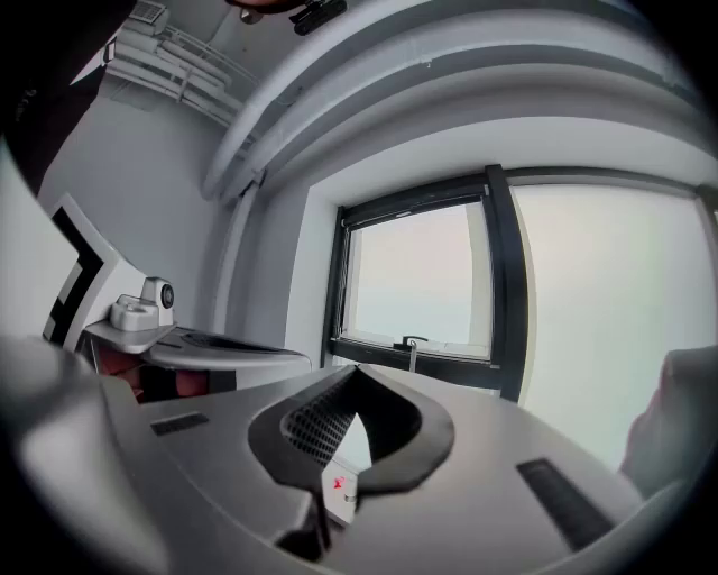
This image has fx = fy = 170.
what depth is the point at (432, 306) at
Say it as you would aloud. seventy-six centimetres
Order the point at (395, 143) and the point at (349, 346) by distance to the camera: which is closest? the point at (395, 143)
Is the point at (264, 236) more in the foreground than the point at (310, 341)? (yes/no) no
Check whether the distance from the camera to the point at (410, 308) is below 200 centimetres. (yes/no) yes
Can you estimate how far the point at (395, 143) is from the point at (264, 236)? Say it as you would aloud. one hundred seven centimetres
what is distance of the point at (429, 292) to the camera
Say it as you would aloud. seventy-eight centimetres
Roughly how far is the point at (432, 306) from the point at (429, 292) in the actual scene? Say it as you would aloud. seven centimetres
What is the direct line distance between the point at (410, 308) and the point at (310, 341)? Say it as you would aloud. fifty-six centimetres
